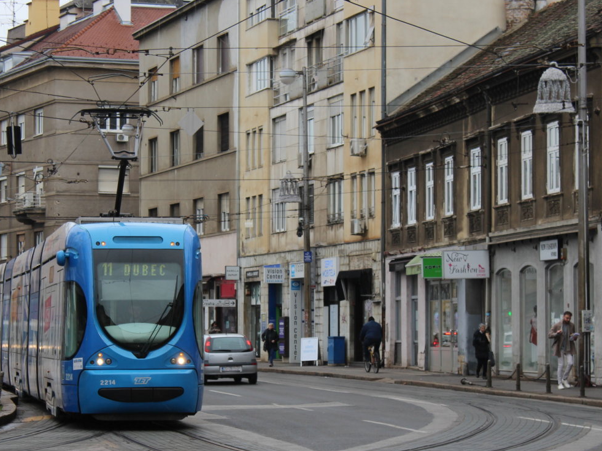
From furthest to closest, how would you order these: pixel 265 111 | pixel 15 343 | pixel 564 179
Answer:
pixel 265 111 → pixel 564 179 → pixel 15 343

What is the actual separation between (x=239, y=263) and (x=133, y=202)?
14523mm

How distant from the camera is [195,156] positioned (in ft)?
214

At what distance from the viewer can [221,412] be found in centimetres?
2405

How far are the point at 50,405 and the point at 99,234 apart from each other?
12.1 feet

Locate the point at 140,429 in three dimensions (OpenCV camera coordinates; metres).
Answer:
(-2.46, 3.13, 20.48)

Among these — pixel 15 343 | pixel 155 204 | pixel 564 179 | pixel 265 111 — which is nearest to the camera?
pixel 15 343

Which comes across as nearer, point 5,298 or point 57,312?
point 57,312

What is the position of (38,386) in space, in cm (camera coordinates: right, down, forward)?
(-471, 291, 2396)

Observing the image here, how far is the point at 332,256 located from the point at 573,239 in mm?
18719

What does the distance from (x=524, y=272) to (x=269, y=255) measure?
21.5m

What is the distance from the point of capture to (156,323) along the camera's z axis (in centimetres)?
1981

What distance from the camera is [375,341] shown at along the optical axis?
1700 inches

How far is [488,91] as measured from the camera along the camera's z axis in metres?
40.2

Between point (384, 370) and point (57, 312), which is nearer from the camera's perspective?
point (57, 312)

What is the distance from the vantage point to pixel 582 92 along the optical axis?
3107cm

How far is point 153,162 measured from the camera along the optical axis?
70.4m

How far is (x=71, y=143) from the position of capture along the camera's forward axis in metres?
71.0

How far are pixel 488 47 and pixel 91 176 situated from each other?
30363mm

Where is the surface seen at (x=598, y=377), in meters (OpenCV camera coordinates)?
(7.37, 3.78, 33.47)

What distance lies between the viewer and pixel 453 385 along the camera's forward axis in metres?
35.5

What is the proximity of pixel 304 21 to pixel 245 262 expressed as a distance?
12002mm

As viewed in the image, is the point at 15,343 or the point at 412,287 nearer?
the point at 15,343
